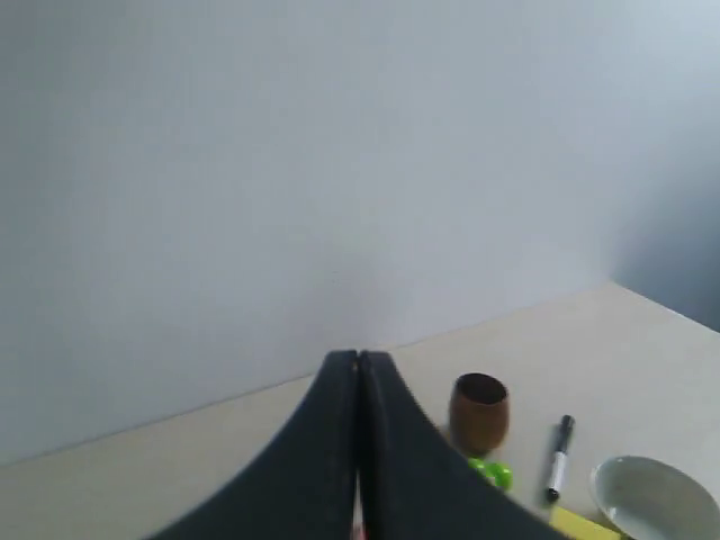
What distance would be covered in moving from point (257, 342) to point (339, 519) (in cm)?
72.6

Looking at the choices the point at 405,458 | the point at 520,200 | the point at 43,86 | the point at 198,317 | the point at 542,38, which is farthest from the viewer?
the point at 520,200

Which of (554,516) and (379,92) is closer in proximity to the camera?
(554,516)

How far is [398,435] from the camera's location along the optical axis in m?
0.082

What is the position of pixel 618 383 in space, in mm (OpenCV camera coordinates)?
(378, 200, 811)

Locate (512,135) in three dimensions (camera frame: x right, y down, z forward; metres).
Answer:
(0.234, -0.166, 0.843)

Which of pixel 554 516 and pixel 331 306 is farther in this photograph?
pixel 331 306

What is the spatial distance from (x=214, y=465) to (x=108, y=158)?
375mm

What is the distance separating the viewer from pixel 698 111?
3.359ft

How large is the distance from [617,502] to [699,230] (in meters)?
0.788

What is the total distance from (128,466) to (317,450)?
0.688m

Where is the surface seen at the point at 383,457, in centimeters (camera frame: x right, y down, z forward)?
(0.3, 2.9, 7.7)

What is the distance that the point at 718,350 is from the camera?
34.90 inches

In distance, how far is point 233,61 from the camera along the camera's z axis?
606 millimetres

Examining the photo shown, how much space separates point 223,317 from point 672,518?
55.5 cm

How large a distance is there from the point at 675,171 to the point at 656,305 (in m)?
0.261

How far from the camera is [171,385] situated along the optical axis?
0.727 m

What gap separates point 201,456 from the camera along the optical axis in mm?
681

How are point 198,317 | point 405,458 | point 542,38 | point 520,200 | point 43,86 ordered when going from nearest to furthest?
point 405,458 → point 43,86 → point 198,317 → point 542,38 → point 520,200

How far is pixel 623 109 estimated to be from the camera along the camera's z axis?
0.935 meters

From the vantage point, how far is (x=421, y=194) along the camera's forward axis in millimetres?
804

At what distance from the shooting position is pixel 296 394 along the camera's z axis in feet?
2.591

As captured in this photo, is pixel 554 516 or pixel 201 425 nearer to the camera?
pixel 554 516
